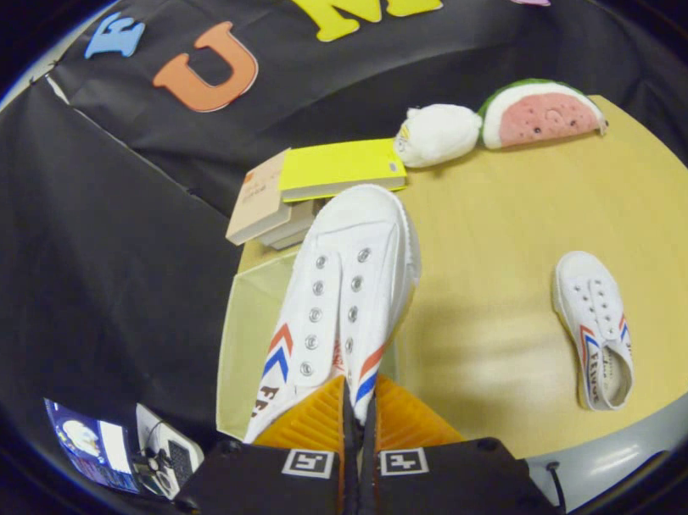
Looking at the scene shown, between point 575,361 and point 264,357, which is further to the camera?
point 264,357

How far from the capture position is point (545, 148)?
1.334 feet

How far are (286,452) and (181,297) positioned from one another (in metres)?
0.964

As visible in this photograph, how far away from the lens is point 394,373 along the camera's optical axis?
0.328 m

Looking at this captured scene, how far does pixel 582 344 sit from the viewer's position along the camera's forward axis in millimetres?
198

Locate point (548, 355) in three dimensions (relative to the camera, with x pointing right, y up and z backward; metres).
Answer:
(0.241, -0.133, -0.235)

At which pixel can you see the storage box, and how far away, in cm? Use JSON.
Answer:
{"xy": [250, 326], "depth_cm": 37.3}

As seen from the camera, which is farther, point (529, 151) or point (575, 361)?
point (529, 151)

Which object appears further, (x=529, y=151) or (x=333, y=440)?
(x=529, y=151)

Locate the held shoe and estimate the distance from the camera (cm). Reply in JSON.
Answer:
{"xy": [339, 301], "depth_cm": 14.4}

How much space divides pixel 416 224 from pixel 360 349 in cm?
39.1

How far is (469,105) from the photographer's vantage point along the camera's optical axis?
56.6cm

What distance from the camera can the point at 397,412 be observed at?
0.096 metres

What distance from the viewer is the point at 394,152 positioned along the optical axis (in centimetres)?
54.0

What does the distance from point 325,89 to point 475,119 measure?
0.399 meters

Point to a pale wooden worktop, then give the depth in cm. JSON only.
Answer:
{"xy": [513, 232], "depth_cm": 36.4}

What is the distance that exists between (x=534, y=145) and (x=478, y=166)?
0.156 m

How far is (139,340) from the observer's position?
0.686 metres

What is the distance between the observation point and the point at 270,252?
0.662m

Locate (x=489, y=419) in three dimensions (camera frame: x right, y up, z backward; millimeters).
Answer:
(164, -214, -224)
